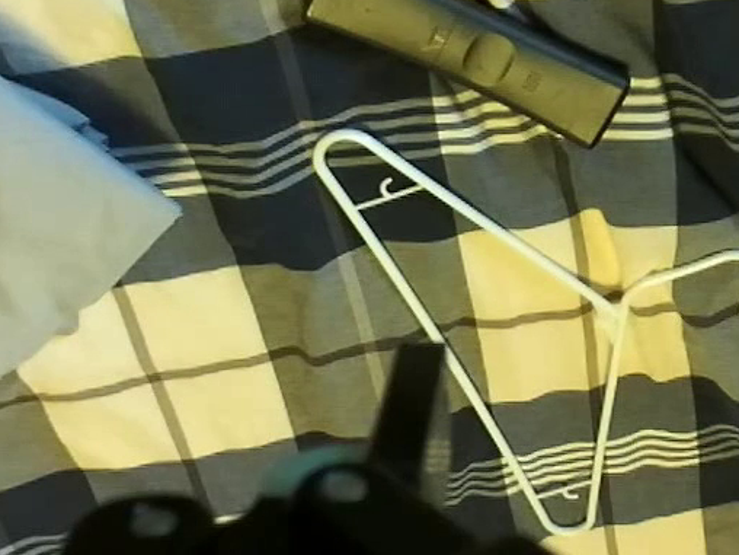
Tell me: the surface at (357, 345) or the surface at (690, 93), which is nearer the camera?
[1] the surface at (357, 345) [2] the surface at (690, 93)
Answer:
2
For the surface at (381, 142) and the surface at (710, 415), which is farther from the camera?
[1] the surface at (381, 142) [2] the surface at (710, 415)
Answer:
2
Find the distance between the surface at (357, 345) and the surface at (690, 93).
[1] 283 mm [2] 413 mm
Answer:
1
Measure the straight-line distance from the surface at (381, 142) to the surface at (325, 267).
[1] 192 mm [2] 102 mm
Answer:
2
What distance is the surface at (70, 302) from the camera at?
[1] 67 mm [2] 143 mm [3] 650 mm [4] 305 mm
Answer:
3
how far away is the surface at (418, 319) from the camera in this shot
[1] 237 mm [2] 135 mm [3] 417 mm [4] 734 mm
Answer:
4
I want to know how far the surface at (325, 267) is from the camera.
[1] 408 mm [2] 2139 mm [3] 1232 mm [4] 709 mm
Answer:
4
